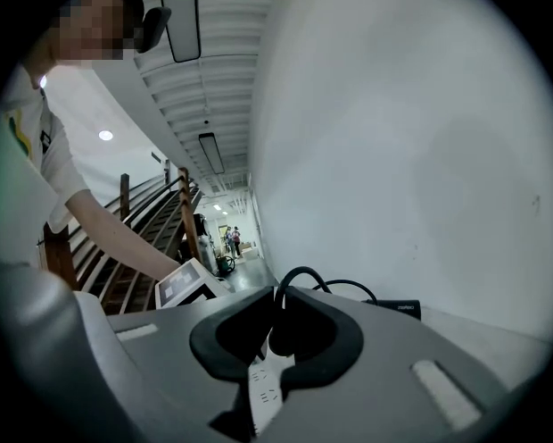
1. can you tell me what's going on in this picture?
it's a wide-angle view down a white hallway, with a person in a white shirt reaching out on the left, a railing behind them, and a black gripper in front.
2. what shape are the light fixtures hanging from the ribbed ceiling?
long rectangles
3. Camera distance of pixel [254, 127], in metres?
1.43
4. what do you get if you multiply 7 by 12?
7 times 12 is 84.
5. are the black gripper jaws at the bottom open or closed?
slightly open
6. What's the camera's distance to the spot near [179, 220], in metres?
2.00
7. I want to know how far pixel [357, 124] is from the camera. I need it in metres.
0.27
